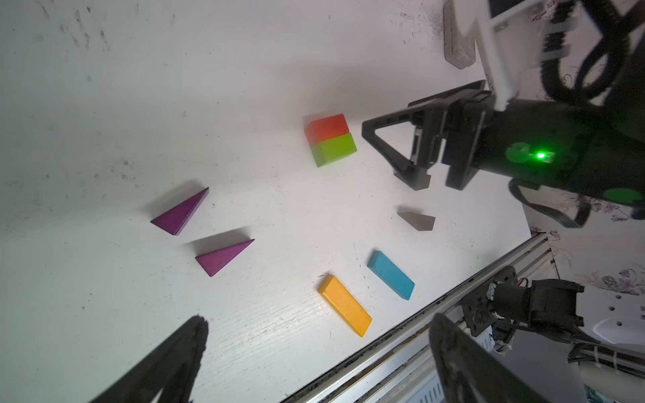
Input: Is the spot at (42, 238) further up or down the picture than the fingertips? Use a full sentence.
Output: The spot at (42, 238) is further up in the picture.
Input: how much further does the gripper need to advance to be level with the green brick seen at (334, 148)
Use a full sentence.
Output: The approach-axis offset between the TCP and the green brick seen at (334, 148) is 265 mm.
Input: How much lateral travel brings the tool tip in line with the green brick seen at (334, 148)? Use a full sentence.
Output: Centering the tool tip on the green brick seen at (334, 148) calls for a sideways translation of 24 mm right.
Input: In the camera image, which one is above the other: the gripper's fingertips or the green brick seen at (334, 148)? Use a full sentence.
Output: In the camera image, the green brick seen at (334, 148) is above the gripper's fingertips.
